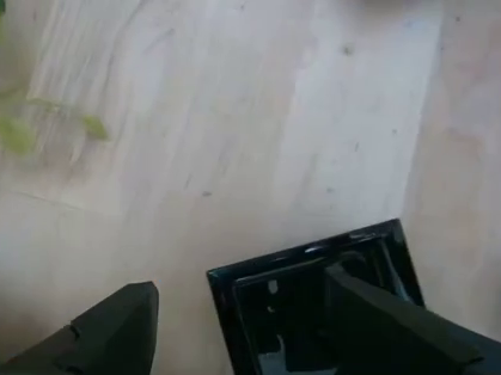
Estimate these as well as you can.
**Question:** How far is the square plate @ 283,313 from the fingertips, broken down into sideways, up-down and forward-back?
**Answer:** right by 1.4 centimetres, down by 1.1 centimetres, forward by 0.2 centimetres

